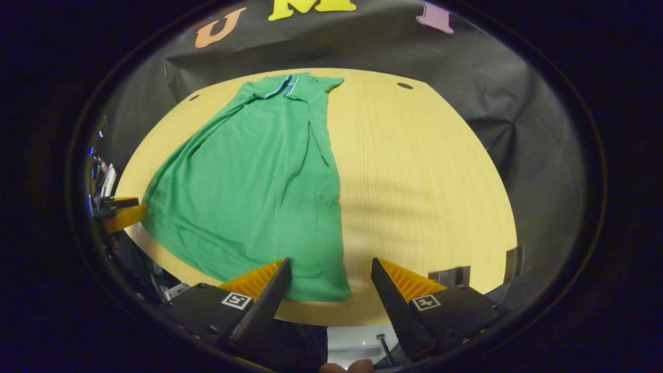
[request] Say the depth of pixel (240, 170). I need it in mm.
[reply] 202 millimeters
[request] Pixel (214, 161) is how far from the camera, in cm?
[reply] 20.8 centimeters
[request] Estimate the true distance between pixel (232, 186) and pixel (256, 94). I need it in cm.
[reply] 27.5 centimeters
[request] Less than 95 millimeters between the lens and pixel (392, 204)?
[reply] no
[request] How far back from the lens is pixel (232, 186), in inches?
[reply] 7.4 inches
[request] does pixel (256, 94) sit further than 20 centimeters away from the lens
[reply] yes
